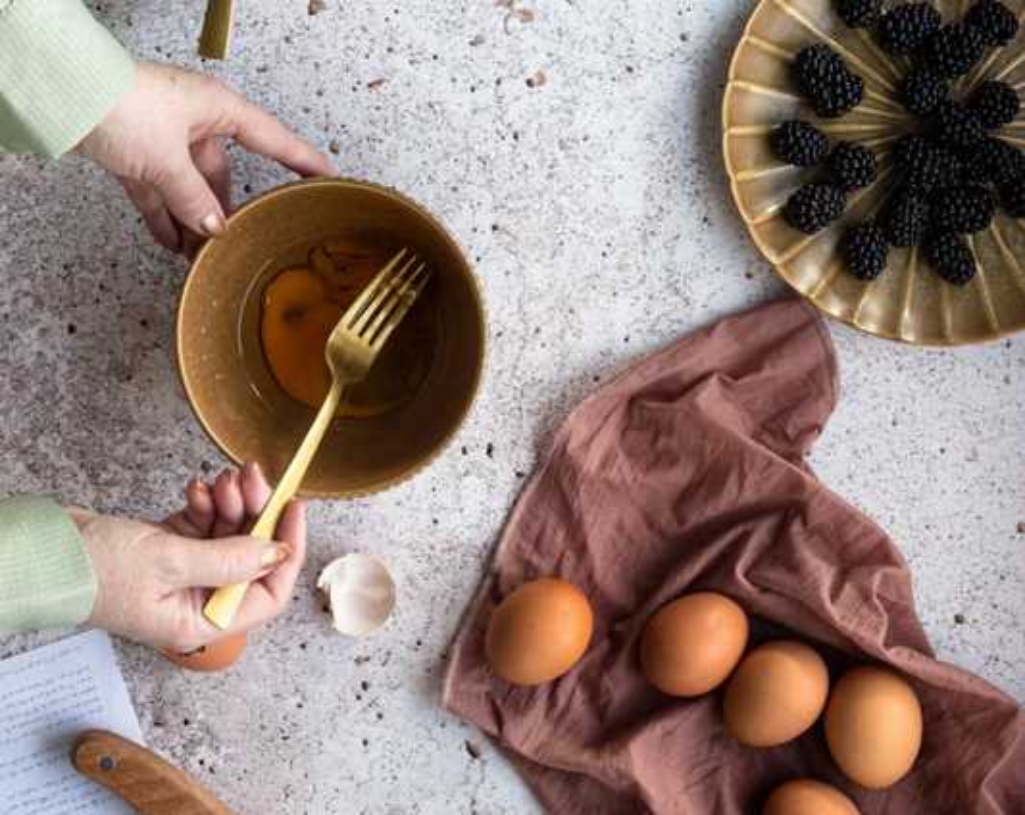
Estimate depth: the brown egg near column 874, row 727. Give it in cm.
Somewhere near 71.3 cm.
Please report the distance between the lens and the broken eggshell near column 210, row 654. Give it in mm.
Depth: 732 mm.
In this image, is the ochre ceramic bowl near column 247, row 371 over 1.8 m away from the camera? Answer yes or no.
No.
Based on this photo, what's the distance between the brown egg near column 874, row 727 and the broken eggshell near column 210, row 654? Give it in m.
approx 0.312 m
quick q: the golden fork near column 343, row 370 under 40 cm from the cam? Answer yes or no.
No.
